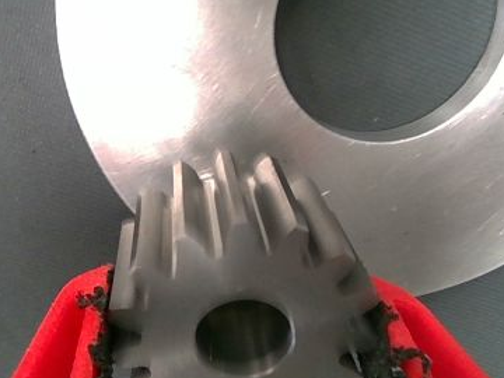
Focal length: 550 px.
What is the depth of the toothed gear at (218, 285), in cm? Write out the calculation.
Physical size ≈ 3.9 cm
Opposite edges: (115, 272), (370, 306)
Size in the image = √((370 − 115)² + (306 − 272)²) = 257 px
Distance = focal length × physical size ÷ size in the image = 550 × 3.9 ÷ 257 = 8.3 cm
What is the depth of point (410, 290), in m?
0.139
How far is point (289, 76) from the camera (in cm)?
12.2
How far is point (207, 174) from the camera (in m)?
0.122
